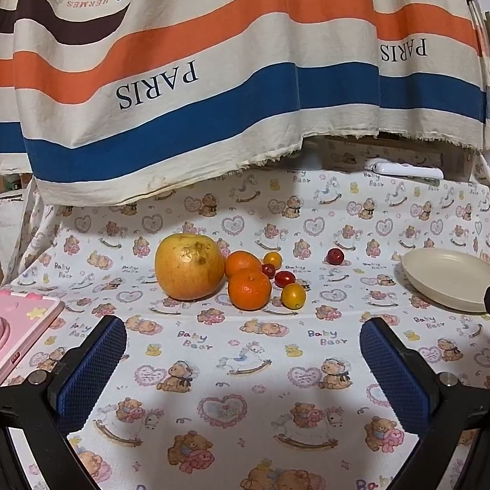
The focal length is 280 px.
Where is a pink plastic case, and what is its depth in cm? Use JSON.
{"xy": [12, 319], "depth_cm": 24.8}
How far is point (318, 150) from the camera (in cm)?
42.3
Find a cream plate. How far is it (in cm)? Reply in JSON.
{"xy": [454, 279], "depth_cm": 32.9}
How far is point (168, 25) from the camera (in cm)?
30.6
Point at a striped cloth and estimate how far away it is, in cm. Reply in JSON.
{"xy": [125, 69], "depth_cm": 30.6}
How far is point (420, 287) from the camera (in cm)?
30.0
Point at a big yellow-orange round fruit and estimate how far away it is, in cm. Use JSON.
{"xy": [188, 260], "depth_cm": 30.4}
